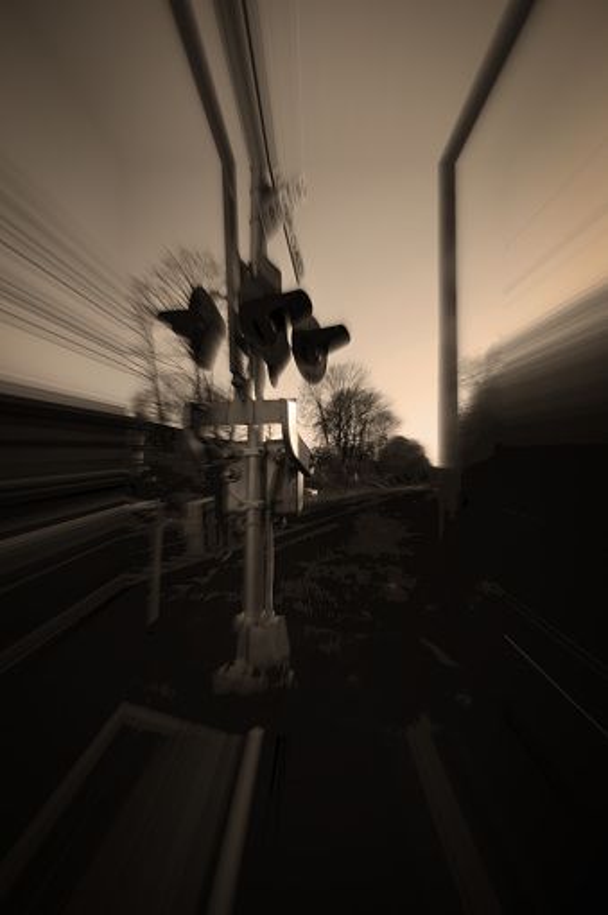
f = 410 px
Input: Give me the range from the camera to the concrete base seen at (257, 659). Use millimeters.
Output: 2510
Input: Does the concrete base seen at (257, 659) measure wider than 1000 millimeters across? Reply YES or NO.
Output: NO
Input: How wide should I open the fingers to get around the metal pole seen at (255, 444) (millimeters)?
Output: 91
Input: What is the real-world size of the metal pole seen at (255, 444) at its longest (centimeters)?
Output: 287.3
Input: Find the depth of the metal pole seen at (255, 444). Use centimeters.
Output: 258.7
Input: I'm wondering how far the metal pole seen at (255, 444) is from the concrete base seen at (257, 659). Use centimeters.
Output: 130.9
